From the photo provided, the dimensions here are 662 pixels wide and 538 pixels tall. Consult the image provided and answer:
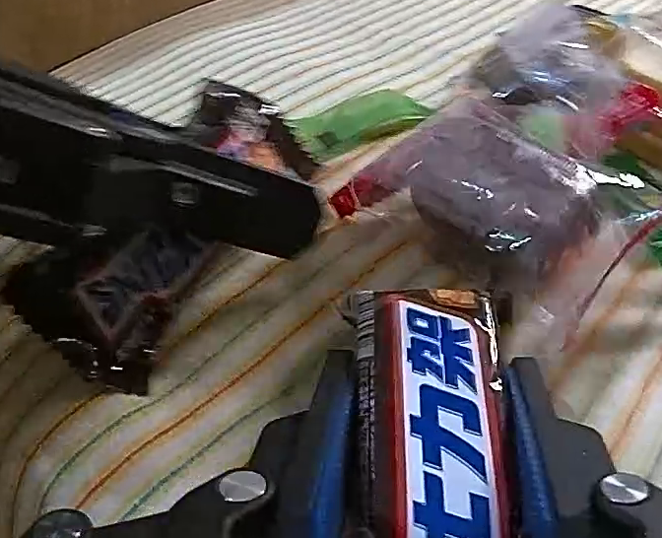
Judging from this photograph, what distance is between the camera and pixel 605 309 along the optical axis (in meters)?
0.135

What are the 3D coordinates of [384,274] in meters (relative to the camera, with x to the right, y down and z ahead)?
(0.013, 0.001, 0.150)

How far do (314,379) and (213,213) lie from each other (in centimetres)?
4.1

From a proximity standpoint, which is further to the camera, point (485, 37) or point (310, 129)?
point (485, 37)

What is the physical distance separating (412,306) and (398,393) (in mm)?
21

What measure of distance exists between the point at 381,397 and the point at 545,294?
5.4 cm

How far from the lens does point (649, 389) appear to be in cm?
11.8

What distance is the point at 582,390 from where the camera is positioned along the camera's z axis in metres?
0.121

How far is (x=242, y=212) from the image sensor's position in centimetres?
12.7

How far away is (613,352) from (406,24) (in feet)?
0.645

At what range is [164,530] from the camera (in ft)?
0.240

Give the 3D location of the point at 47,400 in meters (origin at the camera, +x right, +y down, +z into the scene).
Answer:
(-0.066, 0.031, 0.128)

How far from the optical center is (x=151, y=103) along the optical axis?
0.220 meters

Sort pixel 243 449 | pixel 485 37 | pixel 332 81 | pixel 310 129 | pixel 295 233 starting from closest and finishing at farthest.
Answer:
1. pixel 243 449
2. pixel 295 233
3. pixel 310 129
4. pixel 332 81
5. pixel 485 37

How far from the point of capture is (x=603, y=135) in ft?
0.487

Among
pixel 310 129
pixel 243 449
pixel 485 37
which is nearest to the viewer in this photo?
pixel 243 449

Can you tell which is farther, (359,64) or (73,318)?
(359,64)

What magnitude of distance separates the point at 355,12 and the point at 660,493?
26.2 centimetres

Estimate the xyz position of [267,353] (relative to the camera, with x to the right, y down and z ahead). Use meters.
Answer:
(-0.015, 0.019, 0.136)

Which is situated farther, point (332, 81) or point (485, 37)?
point (485, 37)

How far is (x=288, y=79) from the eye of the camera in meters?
0.226

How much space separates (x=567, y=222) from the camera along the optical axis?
0.127 m

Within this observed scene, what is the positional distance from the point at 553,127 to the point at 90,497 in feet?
0.471
